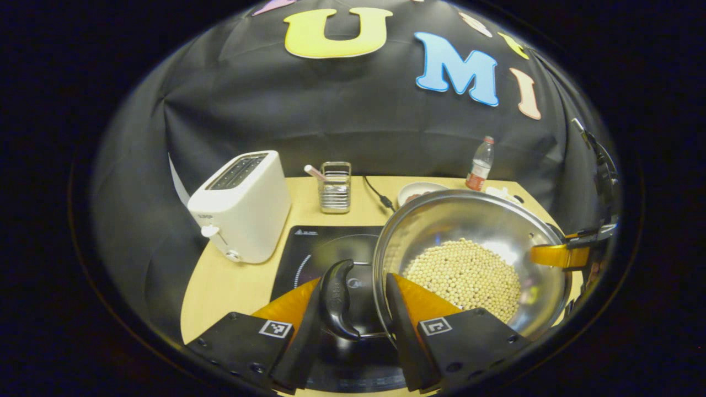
Calculate the distance from the induction cooktop at (320, 245) to the pot at (469, 264). Round it. Approximately 0.24 m.
Could you estimate how far the pot at (469, 264) is from the camera? Round it. Approximately 0.19 m.
which of the induction cooktop at (320, 245) and the spot at (203, 207) does the camera see from farther away The induction cooktop at (320, 245).
Now determine: the spot at (230, 128) or the spot at (499, 176), which is farther from the camera? The spot at (499, 176).
Depth estimate for the toaster at (241, 205), please. Round it. Approximately 0.22 m.
Find the distance between the spot at (461, 304) and the camera. Round it. Approximately 0.15 m.
